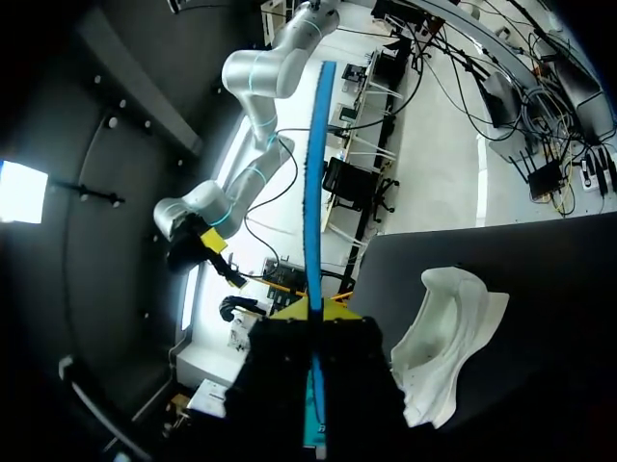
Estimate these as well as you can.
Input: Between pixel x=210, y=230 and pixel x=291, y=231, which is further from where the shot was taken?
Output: pixel x=291, y=231
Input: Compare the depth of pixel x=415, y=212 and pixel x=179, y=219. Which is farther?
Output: pixel x=415, y=212
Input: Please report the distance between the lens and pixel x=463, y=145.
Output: 4.1 feet
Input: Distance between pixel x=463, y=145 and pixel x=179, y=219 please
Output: 6.2 feet
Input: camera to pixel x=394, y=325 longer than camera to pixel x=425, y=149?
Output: nope
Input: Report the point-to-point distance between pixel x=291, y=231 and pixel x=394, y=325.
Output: 9.7 feet
